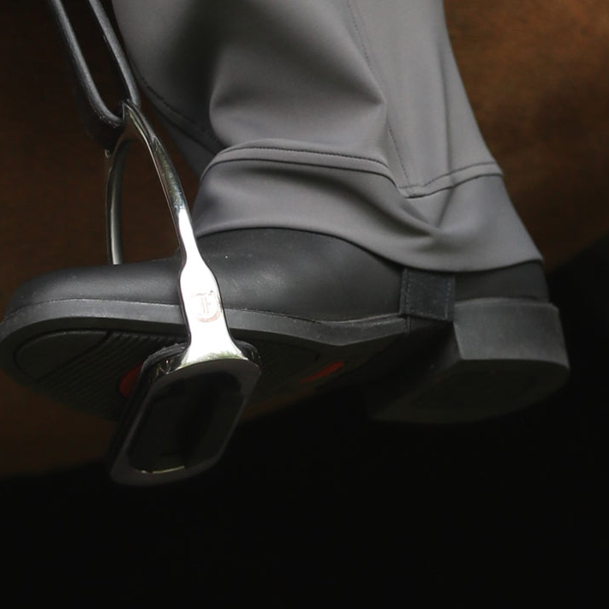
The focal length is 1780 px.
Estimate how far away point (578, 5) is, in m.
0.989
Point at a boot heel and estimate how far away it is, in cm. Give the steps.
Location: (480, 365)
Endpoints: (372, 416), (560, 329)
Span in the image = √((560 - 372)² + (416 - 329)²) = 207 px
Real span ≈ 9.9 cm
Distance from the camera = focal length · real span / span in the image = 1780 · 9.9 / 207 = 85.1 cm
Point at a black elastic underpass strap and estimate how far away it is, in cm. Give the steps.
Location: (427, 295)
Endpoints: (401, 286), (453, 303)
Span in the image = √((453 - 401)² + (303 - 286)²) = 55 px
Real span ≈ 2.5 cm
Distance from the camera = focal length · real span / span in the image = 1780 · 2.5 / 55 = 80.9 cm
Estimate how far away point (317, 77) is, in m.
0.803
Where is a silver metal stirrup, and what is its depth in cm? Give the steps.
Location: (178, 374)
Endpoints: (137, 107), (188, 474)
Span in the image = √((188 - 137)² + (474 - 107)²) = 371 px
Real span ≈ 15.6 cm
Distance from the camera = focal length · real span / span in the image = 1780 · 15.6 / 371 = 74.8 cm
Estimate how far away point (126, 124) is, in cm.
79.3
